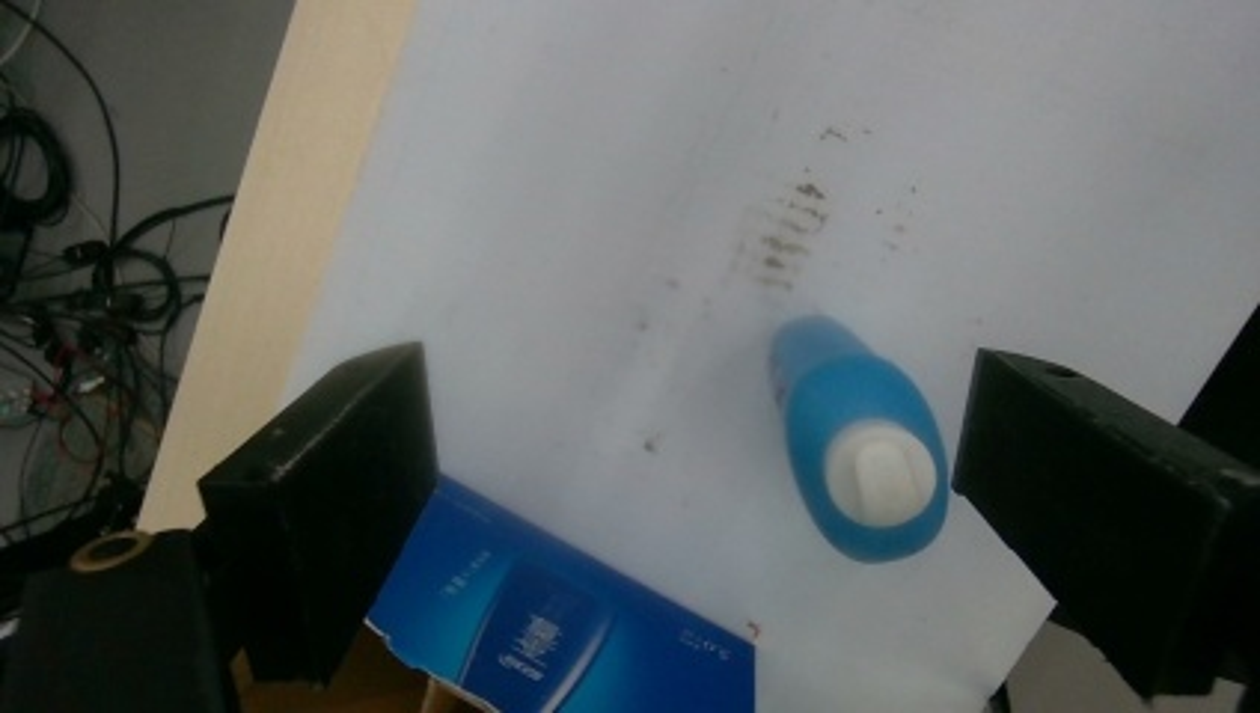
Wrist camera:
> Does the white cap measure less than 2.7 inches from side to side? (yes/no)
Yes
